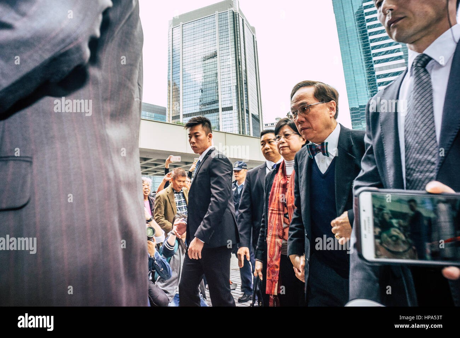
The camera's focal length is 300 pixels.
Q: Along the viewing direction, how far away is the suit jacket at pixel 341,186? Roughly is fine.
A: 1103 millimetres.
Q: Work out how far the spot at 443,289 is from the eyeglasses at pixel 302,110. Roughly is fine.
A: 784 millimetres.
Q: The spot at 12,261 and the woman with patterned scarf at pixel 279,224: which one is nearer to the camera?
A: The spot at 12,261.
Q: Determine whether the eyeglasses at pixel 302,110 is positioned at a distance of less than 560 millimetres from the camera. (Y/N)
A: N.
